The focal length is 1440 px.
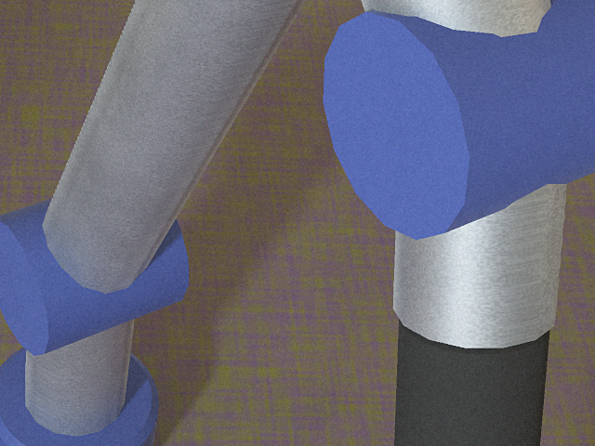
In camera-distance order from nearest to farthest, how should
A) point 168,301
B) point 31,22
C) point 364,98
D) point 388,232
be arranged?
point 364,98, point 168,301, point 388,232, point 31,22

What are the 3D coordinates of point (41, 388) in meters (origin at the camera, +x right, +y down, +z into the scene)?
(-0.123, 0.080, 0.694)

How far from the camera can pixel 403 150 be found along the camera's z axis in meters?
0.399

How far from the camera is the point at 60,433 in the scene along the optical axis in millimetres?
712

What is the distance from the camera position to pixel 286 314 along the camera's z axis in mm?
836

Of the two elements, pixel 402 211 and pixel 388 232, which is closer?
pixel 402 211

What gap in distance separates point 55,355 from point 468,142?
345 mm

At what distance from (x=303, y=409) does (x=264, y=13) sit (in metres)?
0.382

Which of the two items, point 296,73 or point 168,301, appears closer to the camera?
point 168,301

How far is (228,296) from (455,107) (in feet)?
1.567

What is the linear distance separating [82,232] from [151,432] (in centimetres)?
17.3

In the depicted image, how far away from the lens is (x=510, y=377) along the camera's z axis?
0.431 meters

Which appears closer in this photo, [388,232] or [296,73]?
[388,232]

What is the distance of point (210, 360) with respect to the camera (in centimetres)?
80.3

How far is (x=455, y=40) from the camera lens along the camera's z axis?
379mm

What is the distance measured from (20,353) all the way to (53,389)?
0.061 meters

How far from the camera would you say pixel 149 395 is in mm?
737

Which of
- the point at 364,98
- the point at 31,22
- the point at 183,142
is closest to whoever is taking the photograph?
the point at 364,98

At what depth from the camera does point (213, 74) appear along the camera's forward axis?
0.477m

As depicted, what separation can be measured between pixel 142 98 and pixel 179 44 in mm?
38

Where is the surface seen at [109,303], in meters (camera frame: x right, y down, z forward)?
(-0.083, 0.035, 0.635)

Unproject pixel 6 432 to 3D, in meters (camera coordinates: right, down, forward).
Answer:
(-0.143, 0.103, 0.709)

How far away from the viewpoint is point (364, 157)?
16.39 inches
